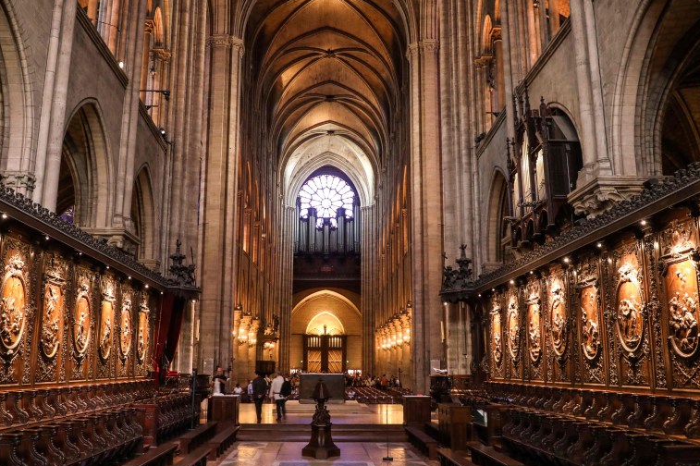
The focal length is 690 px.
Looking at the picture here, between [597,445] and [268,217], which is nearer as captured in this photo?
[597,445]

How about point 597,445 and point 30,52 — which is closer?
point 597,445

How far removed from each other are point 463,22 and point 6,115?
15.1 meters

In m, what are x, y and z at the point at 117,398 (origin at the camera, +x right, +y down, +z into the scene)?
(-3.86, 2.74, 11.41)

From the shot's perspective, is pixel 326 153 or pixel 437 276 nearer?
pixel 437 276

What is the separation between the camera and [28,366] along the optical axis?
9.14 m

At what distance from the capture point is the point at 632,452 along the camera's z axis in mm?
5143

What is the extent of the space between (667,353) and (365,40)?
31.0 meters

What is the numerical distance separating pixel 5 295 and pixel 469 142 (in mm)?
15040

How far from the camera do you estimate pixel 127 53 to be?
1511 centimetres

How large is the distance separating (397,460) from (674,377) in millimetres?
4998

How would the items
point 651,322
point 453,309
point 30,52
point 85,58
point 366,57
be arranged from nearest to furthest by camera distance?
point 651,322
point 30,52
point 85,58
point 453,309
point 366,57

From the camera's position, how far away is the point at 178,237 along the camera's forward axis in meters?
19.1

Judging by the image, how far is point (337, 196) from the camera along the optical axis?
57029mm

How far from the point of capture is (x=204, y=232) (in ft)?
80.5

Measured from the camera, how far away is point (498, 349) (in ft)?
51.6

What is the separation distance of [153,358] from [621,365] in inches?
436

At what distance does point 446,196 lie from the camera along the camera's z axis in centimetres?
2207

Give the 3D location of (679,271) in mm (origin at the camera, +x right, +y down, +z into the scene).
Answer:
(3641, 423, 7874)

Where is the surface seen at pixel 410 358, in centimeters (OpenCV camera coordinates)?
(272, 569, 3181)

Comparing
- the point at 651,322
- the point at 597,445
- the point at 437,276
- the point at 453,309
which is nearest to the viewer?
the point at 597,445

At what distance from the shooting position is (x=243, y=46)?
27752 millimetres

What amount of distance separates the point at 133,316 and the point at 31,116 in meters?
5.92
